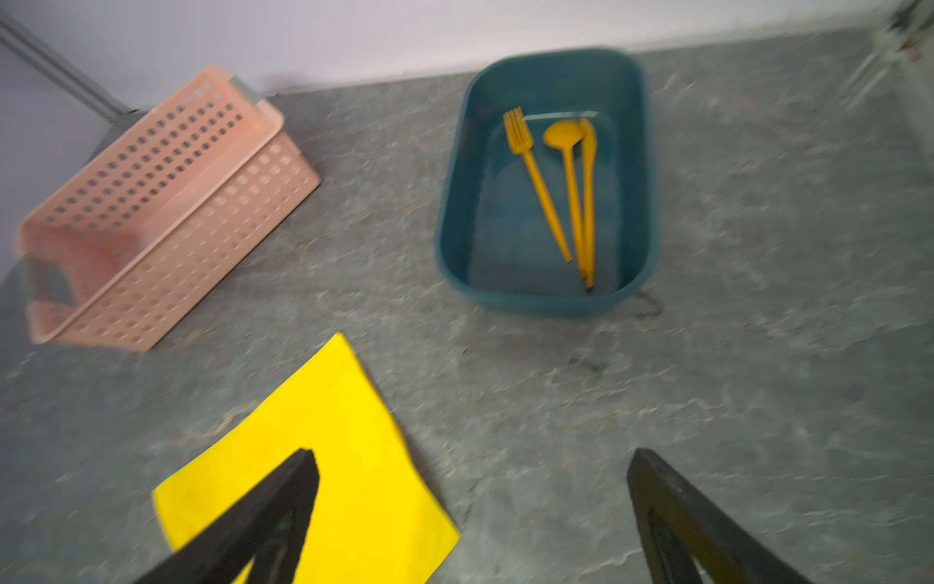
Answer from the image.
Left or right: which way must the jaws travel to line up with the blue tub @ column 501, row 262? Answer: Right
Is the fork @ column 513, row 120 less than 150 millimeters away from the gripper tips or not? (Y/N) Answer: N
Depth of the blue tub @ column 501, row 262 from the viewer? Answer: 313 millimeters
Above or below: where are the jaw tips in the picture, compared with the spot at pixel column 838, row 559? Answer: Above
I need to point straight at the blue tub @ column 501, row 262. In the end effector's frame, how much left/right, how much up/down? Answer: Right by 31 millimeters, down by 38 millimeters
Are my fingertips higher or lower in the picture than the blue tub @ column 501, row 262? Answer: Lower
